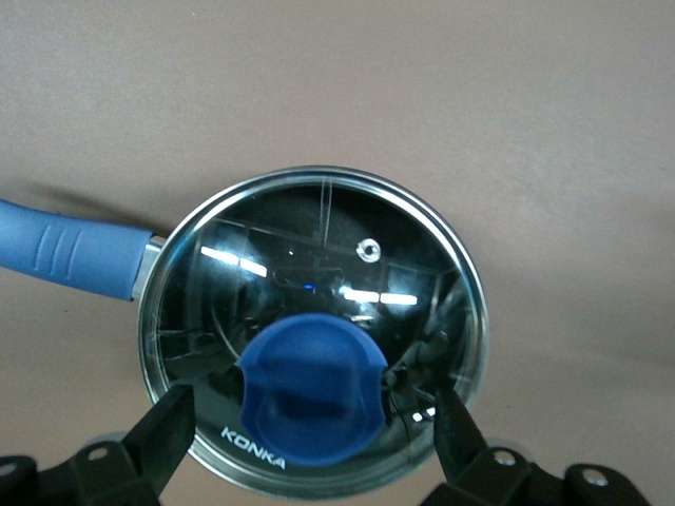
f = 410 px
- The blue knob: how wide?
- 5.2 cm wide.
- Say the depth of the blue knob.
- Its depth is about 15.8 cm.
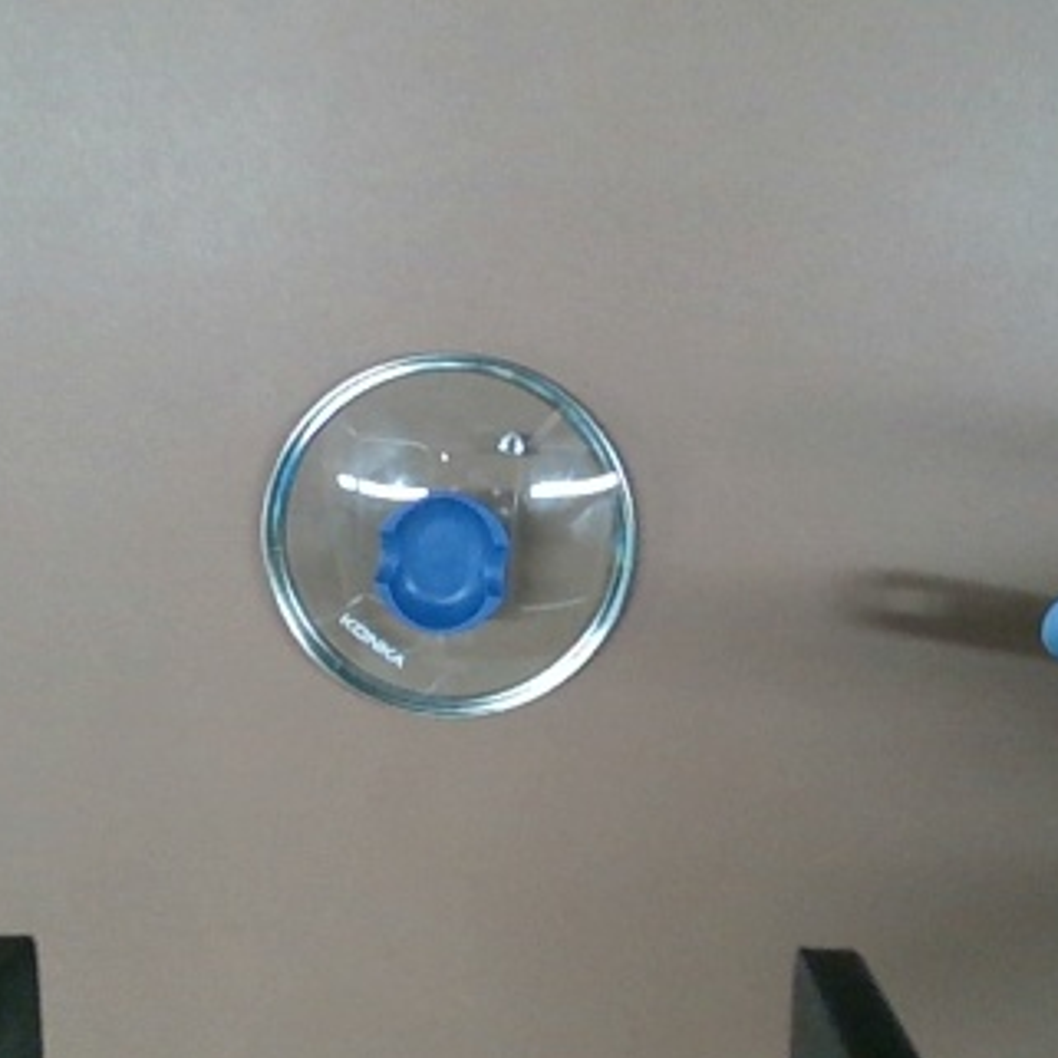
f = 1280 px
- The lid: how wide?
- 17.2 cm wide.
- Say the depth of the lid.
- Its depth is about 54.5 cm.
